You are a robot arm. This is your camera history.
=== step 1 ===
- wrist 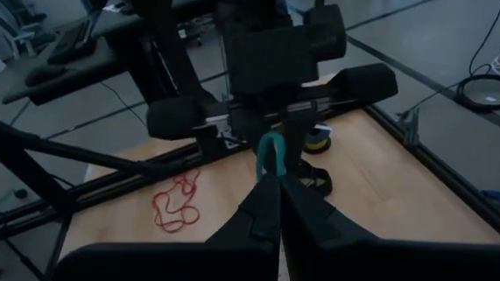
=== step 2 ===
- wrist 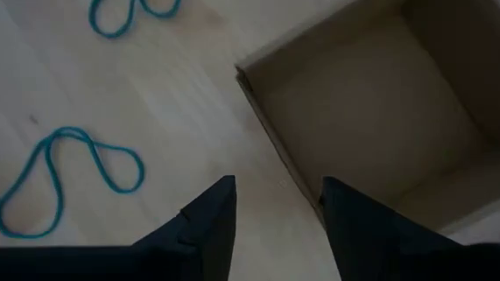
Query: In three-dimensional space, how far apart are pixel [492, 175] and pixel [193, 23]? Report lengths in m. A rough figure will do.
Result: 0.2
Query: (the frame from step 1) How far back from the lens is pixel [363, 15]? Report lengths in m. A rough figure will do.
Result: 3.0
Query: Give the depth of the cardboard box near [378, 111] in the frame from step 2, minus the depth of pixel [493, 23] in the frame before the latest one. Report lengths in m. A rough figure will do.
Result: -2.0
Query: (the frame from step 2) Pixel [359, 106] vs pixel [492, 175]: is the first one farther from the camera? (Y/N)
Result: Y
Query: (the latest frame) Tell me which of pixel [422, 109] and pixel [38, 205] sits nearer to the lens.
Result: pixel [422, 109]
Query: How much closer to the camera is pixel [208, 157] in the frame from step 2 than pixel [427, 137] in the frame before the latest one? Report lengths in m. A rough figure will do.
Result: 1.3
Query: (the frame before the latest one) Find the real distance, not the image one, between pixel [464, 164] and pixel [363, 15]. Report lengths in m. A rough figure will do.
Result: 2.2
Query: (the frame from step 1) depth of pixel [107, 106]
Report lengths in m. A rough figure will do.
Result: 2.8
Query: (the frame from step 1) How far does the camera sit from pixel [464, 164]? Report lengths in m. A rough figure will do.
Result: 1.3
